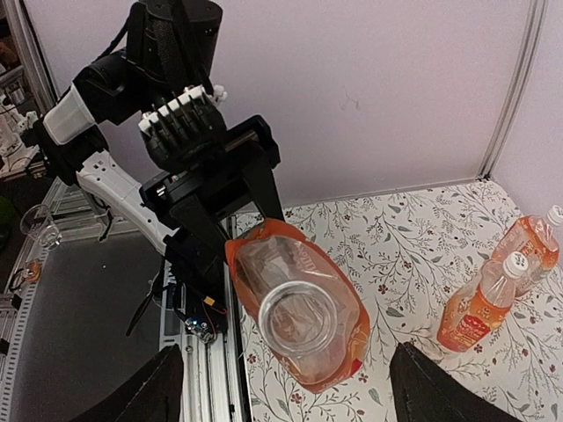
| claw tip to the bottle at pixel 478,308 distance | 13.5 inches |
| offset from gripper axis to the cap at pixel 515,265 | right: 11.0 inches and down: 3.7 inches |
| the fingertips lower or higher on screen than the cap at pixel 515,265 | lower |
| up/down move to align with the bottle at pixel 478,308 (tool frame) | down: 6.4 inches |
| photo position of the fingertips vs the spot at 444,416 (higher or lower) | higher |
